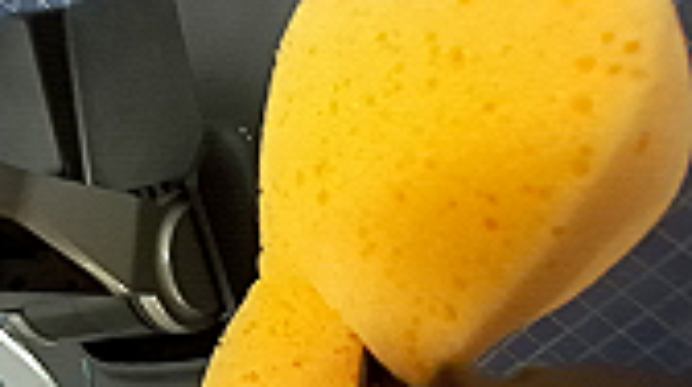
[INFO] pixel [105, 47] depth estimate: 415 mm
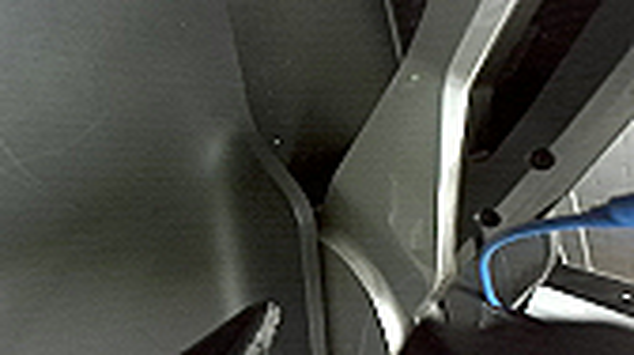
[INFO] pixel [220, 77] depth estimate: 189 mm
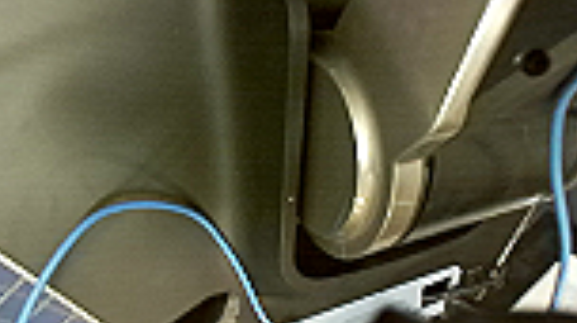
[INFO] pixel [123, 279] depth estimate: 198 mm
